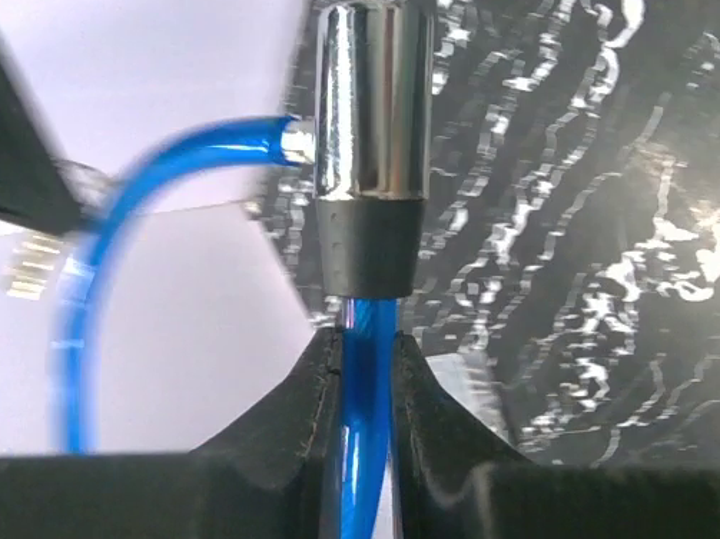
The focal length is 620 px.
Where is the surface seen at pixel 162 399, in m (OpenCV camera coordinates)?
(-0.248, 0.164, 0.784)

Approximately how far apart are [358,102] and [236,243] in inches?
34.64

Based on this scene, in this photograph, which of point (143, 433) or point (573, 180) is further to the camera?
point (143, 433)

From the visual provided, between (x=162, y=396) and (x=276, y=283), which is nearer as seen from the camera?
(x=162, y=396)

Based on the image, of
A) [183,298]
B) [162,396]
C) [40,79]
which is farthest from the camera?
[183,298]

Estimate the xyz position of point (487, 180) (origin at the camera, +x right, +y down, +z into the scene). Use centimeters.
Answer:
(10.8, -7.5, 52.2)

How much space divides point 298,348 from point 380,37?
793mm

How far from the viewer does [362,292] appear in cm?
12.8

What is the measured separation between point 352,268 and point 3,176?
148mm

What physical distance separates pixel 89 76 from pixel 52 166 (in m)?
0.597

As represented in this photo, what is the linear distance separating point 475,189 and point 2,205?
0.395 m

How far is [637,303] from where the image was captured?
41.8cm

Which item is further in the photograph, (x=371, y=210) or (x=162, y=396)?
(x=162, y=396)

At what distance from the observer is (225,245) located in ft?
3.189

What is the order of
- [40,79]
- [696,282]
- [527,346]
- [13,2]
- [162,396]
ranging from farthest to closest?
[162,396] → [40,79] → [13,2] → [527,346] → [696,282]

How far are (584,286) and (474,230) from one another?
0.410ft

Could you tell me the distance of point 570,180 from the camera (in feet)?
1.468

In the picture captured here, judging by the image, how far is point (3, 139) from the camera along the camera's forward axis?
0.203m

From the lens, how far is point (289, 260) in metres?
0.917

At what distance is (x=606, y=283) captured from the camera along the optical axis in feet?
1.438

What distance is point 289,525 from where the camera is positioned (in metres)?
0.057

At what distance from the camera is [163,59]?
76.5 cm

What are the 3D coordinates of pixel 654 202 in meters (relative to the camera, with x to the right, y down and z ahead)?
(0.190, -0.043, 0.391)
